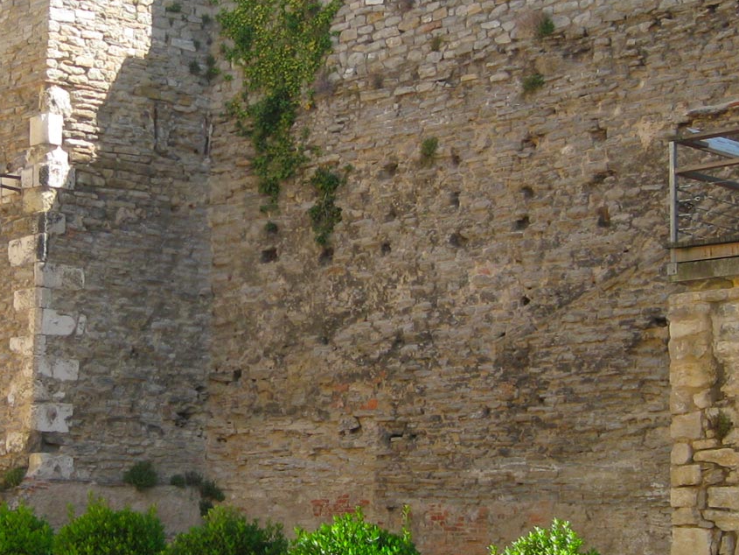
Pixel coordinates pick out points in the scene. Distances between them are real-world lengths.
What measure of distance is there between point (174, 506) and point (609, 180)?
4.52 meters

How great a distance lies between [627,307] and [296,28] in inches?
162

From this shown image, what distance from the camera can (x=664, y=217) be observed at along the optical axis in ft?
37.9

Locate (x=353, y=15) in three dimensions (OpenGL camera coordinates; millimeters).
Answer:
(-128, 2142, -13770)

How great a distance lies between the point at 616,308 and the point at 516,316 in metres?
0.84

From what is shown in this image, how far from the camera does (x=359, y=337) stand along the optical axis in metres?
13.3

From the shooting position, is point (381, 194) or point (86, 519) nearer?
point (86, 519)

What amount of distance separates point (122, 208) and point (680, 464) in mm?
6524

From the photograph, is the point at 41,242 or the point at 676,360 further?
the point at 41,242

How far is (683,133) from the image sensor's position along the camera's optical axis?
37.3 feet

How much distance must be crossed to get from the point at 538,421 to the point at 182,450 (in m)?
3.38

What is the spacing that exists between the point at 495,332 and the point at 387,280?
1.14m

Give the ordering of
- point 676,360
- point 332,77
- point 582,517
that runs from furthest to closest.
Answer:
point 332,77
point 582,517
point 676,360

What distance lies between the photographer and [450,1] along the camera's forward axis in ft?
43.1

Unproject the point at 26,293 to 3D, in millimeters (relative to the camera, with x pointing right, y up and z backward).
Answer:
(-2741, -133, -13358)

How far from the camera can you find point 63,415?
13.2 meters

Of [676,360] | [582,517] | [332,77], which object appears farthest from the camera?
[332,77]

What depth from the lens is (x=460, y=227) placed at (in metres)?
12.8

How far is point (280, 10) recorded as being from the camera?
14278 millimetres

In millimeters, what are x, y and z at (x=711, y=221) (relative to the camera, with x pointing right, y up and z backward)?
(2235, 374, -11293)

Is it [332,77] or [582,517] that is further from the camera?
[332,77]

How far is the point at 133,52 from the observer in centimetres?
1418

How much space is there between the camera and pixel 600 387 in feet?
38.6
